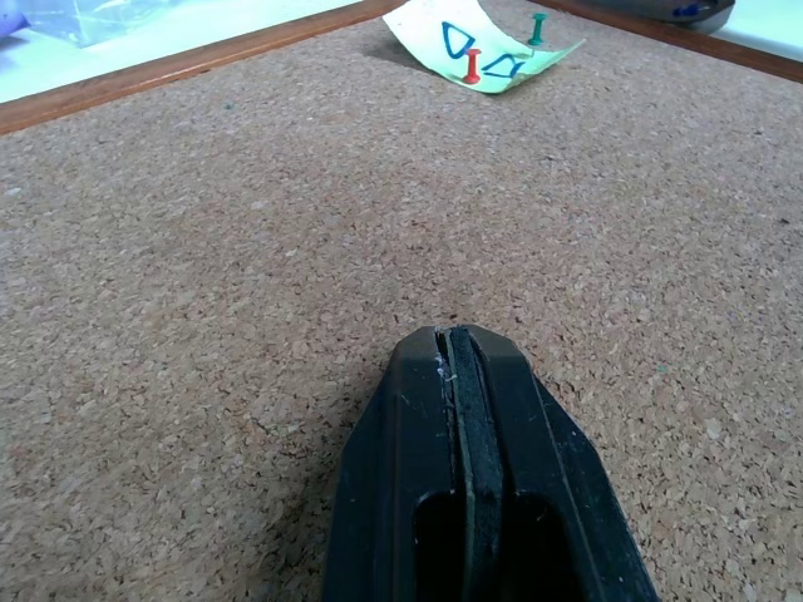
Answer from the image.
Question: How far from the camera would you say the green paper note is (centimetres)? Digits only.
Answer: 22.1

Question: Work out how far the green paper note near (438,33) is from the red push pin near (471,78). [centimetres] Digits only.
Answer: 3.5

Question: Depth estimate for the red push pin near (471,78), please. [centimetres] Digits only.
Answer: 20.5

